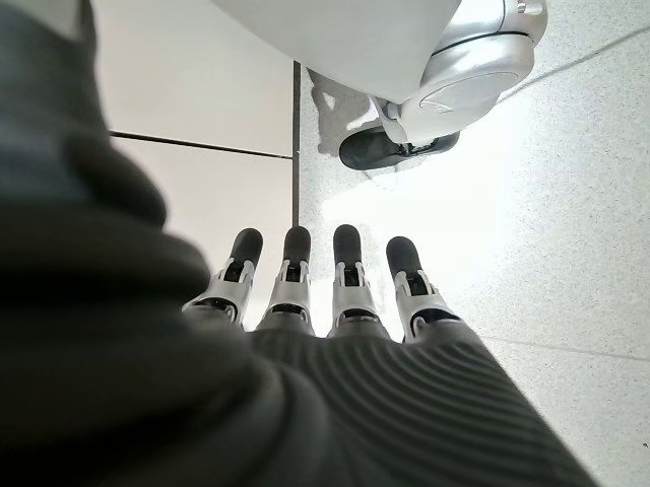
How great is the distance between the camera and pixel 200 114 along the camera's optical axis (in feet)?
0.959

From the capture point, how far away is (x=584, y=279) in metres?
0.513

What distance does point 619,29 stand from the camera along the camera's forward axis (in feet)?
1.587

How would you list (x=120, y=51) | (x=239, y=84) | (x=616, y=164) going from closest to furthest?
(x=120, y=51) → (x=239, y=84) → (x=616, y=164)

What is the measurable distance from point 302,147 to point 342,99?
0.105 meters

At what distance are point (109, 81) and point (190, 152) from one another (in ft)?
0.282

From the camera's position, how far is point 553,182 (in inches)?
20.06

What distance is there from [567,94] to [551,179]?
5.01 inches

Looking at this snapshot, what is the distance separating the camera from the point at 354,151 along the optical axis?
0.530 meters

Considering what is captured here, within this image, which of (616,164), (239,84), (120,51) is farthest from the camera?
(616,164)

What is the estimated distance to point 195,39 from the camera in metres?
0.277

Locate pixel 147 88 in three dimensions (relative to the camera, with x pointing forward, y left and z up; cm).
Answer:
(23.4, 11.1, 9.7)

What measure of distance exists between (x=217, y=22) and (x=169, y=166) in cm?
14.9

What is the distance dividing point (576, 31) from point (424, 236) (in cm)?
36.9

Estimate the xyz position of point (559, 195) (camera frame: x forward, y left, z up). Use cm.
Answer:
(50.9, -39.0, 4.4)

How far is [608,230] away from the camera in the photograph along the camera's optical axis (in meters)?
0.497

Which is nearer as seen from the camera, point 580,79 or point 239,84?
point 239,84

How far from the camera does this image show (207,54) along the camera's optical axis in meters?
0.295

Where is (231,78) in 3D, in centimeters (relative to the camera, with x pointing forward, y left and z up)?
(33.4, 7.5, 14.9)

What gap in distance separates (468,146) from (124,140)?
0.494 meters

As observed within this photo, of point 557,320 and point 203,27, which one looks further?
point 557,320

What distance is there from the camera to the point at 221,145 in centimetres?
32.9
